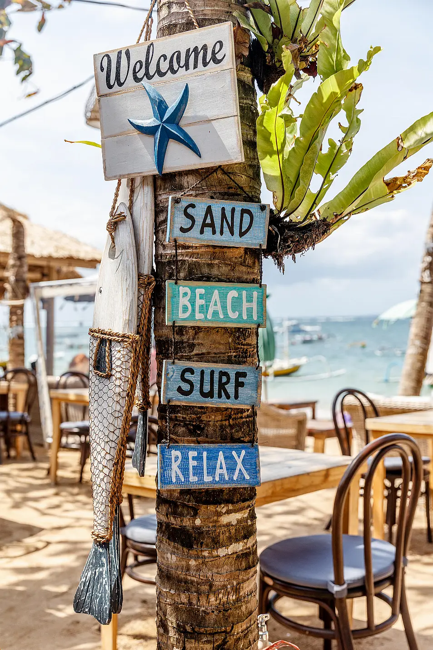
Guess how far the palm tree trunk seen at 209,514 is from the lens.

6.8 ft

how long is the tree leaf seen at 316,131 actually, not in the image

1.4 ft

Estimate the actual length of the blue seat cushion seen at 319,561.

1.5 ft

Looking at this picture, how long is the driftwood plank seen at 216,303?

0.7 ft

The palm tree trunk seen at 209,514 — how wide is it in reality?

0.7 ft

